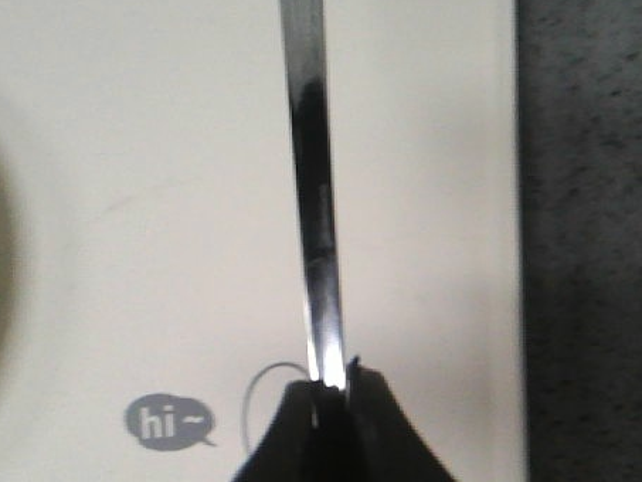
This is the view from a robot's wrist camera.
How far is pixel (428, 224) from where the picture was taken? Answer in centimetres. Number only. 22.1
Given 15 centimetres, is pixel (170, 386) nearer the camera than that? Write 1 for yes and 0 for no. 0
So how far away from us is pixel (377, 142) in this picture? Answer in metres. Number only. 0.229
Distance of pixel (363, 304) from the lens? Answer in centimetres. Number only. 22.2
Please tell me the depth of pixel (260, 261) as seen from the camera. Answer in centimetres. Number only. 23.3
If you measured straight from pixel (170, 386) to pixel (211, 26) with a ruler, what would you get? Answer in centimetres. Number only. 12.7
